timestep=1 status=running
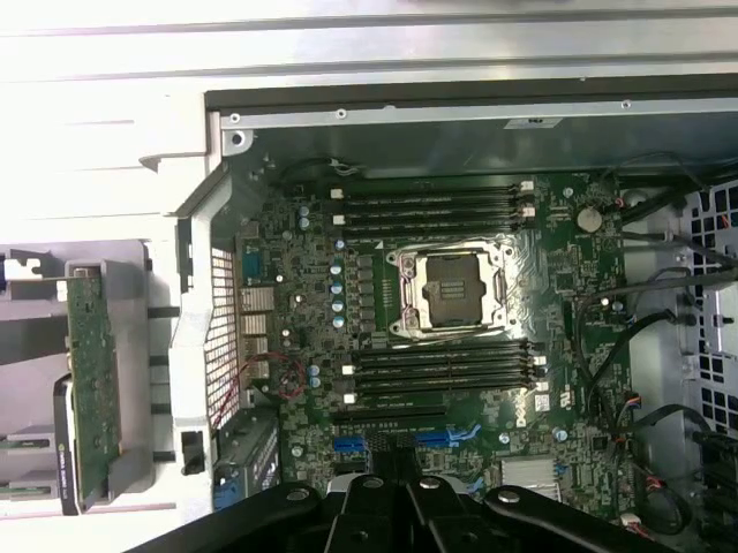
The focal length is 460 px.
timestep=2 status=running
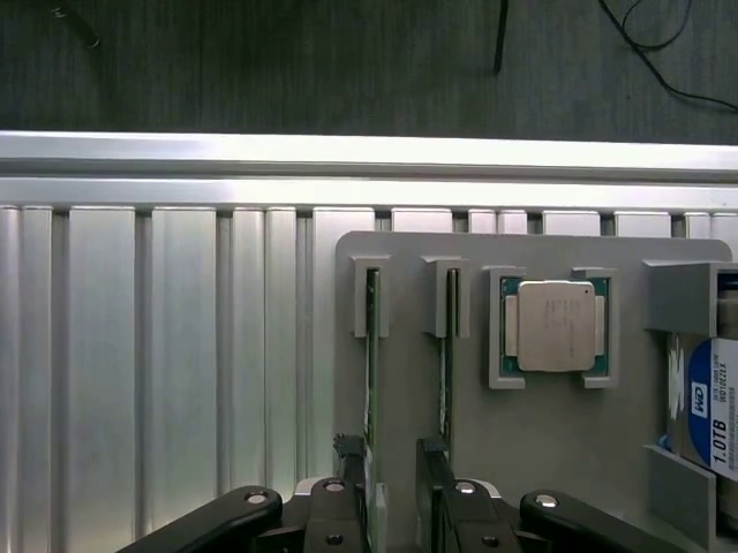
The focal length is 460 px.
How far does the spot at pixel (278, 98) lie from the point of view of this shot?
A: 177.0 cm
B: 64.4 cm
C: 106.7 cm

C: 106.7 cm

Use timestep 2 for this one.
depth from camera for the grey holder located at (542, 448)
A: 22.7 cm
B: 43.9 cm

A: 22.7 cm

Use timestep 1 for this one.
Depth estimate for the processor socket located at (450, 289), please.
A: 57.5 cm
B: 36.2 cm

B: 36.2 cm

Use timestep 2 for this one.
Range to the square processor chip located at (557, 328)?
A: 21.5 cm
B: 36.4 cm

A: 21.5 cm

